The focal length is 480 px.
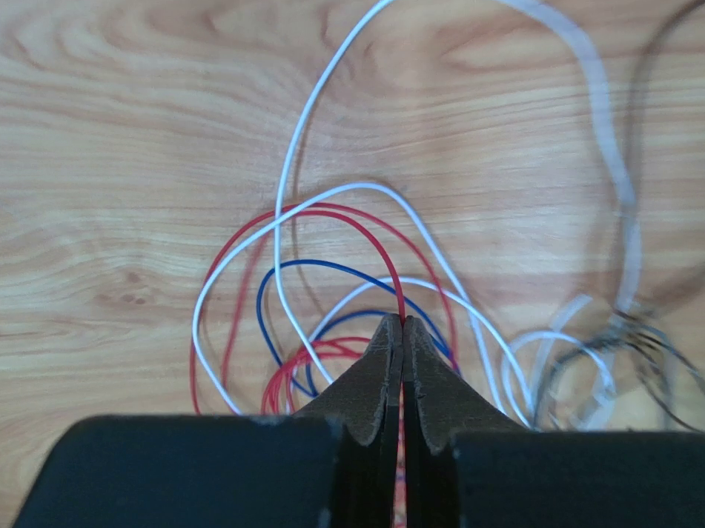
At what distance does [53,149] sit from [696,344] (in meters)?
0.275

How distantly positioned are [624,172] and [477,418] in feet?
0.461

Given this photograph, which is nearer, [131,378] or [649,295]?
[649,295]

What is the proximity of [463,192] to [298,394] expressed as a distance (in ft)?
0.396

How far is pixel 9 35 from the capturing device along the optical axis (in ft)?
0.610

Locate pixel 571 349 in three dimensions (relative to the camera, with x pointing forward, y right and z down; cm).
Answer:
(19.9, 9.5, 3.7)

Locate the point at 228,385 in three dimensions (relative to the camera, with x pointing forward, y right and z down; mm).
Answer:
(232, -57, 57)

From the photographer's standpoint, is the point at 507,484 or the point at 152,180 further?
the point at 152,180

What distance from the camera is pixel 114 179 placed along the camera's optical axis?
201 mm

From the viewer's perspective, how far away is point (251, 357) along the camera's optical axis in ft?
0.735

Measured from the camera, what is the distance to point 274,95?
0.179 m

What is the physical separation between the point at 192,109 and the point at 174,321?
3.65 inches

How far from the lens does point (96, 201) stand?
0.675ft

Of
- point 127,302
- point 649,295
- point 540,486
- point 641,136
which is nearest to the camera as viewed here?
point 540,486

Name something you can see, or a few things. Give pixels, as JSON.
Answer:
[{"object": "red cable", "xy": [365, 226]}]

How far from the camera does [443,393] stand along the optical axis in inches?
3.31

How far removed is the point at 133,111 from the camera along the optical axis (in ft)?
0.622

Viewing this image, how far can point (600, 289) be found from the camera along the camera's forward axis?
7.36 inches
